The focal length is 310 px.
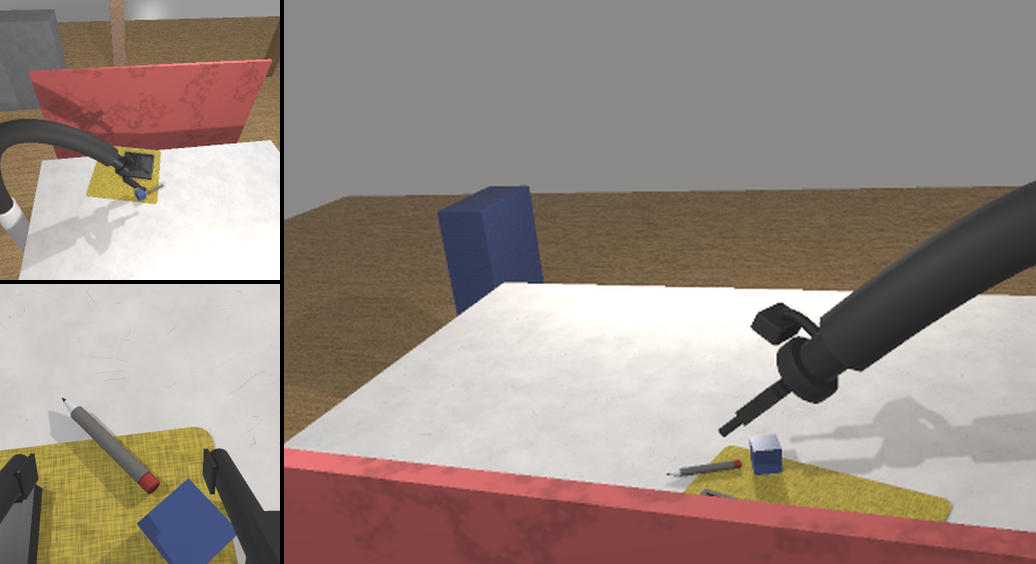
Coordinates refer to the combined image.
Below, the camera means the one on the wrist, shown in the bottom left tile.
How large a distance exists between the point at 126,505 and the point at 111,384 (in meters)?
0.096

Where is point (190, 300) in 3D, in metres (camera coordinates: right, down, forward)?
(0.045, -0.110, 0.273)

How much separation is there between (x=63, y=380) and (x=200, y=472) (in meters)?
0.131

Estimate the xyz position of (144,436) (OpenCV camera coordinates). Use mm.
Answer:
(4, 9, 218)

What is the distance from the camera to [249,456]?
0.670 feet

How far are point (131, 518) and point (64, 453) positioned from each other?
66mm

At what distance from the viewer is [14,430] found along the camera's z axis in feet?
0.772

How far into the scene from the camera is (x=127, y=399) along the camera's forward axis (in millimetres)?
235

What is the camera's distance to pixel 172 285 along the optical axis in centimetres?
28.4

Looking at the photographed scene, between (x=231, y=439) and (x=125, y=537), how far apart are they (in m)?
0.096

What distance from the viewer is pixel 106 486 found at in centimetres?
20.5

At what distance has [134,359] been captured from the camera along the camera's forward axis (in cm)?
25.2

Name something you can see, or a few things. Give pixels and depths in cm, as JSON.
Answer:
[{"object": "pen", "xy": [113, 448], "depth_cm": 20.5}, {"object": "block", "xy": [187, 530], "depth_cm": 15.3}]

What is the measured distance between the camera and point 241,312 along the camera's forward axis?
0.853 feet

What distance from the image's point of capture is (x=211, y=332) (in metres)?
0.254
